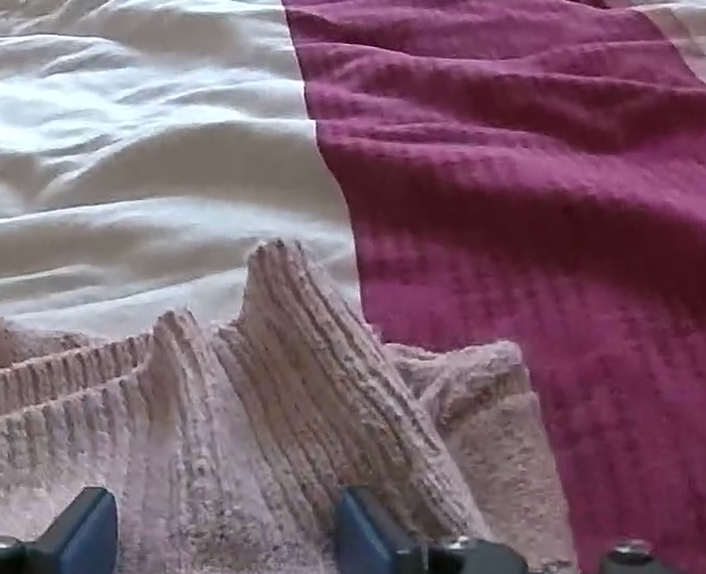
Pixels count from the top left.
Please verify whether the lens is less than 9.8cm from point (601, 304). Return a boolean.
false

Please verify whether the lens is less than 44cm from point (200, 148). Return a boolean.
true

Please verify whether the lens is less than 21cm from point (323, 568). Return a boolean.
true

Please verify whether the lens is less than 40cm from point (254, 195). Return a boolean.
true

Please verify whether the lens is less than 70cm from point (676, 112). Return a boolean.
true

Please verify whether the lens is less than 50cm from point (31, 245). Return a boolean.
true

